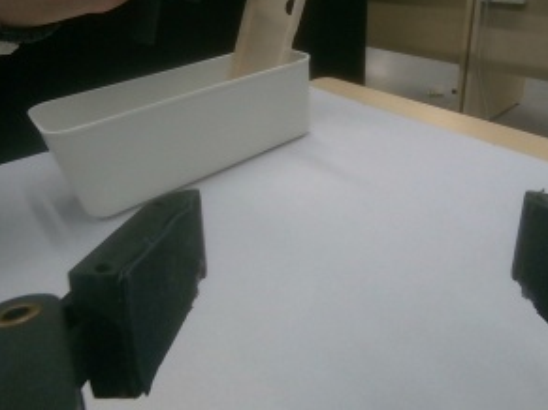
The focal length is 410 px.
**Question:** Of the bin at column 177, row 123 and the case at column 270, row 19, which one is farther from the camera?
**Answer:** The case.

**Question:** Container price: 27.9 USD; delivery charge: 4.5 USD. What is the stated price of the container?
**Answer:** 27.9 USD

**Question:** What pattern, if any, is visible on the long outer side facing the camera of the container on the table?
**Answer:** None; it is plain

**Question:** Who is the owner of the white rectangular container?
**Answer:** The photograph does not reveal who owns the container.

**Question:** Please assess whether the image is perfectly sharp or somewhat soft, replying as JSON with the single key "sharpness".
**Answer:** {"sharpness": "somewhat soft"}

